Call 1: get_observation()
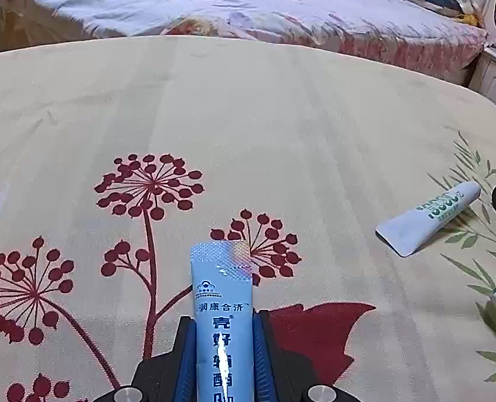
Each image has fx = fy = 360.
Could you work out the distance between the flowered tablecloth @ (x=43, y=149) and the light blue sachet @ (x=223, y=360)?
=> roughly 6.8 in
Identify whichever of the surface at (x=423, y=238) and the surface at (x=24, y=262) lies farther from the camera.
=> The surface at (x=423, y=238), it's more distant.
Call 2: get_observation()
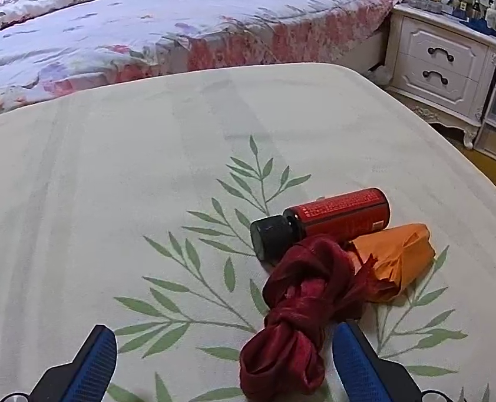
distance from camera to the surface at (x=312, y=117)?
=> I'd estimate 11.3 in.
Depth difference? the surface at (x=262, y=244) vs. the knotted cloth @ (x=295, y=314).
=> About 1.5 in.
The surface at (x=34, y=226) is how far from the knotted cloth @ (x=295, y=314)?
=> It's about 6.3 in.
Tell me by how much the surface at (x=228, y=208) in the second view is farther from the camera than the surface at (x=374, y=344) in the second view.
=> Looks like 2.5 in.
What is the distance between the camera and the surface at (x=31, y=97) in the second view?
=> That's 13.8 in.
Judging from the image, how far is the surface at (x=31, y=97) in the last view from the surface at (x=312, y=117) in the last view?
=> I'd say 12.1 in.
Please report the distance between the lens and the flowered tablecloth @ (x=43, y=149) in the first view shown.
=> Around 7.8 in.
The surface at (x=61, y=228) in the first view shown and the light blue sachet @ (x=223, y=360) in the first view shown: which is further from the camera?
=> The surface at (x=61, y=228) in the first view shown is the more distant one.
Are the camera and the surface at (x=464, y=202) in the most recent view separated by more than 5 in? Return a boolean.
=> true
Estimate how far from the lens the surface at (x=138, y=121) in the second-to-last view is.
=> About 9.1 in.
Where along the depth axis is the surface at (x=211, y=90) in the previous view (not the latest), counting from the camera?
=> The camera is 10.9 in from the surface at (x=211, y=90) in the previous view (not the latest).
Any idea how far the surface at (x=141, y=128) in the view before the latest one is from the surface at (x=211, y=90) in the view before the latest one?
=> I'd say 3.0 in.
